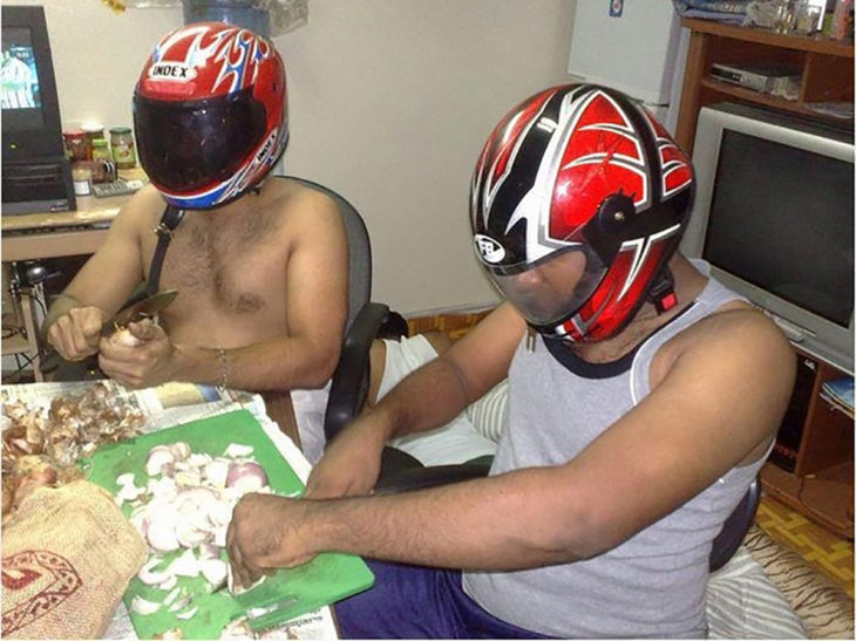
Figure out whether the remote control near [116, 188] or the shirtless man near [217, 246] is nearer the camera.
the shirtless man
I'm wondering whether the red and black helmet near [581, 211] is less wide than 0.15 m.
no
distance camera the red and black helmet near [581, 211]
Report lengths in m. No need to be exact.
1.5 m
